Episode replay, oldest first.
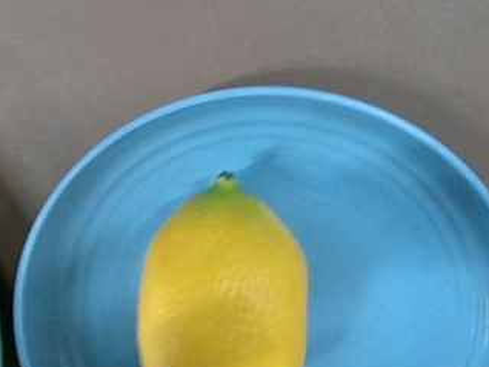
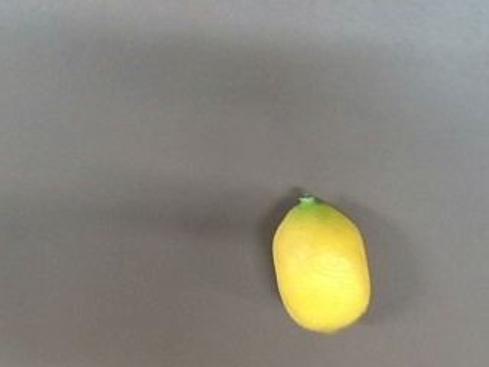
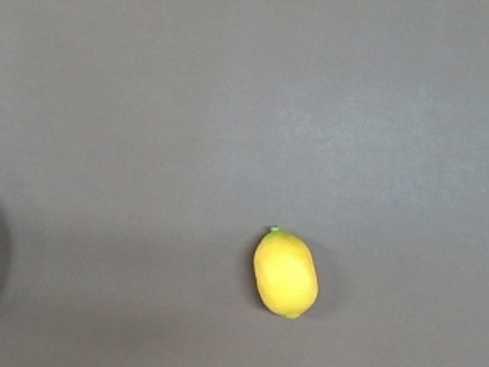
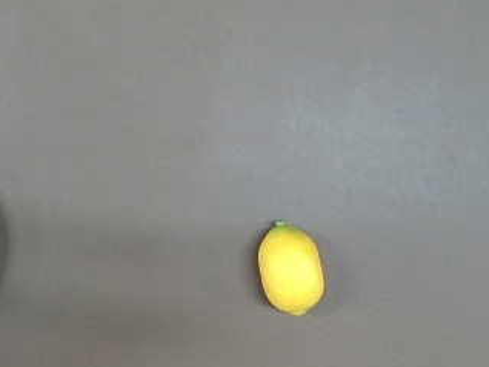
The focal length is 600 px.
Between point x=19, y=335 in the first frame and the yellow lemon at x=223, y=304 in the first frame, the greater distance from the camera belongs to point x=19, y=335 in the first frame.
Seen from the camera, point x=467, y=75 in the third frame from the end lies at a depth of 374 mm.
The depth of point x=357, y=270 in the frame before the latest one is 623 mm.
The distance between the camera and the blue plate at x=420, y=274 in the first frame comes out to 226 mm.
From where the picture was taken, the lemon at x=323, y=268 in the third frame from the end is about 350 mm away.
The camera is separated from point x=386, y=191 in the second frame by 398 mm.
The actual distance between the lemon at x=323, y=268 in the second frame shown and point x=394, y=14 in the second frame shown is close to 160 mm.
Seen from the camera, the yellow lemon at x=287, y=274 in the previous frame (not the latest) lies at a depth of 556 mm.
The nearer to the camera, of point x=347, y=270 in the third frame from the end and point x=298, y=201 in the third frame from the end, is point x=347, y=270 in the third frame from the end.
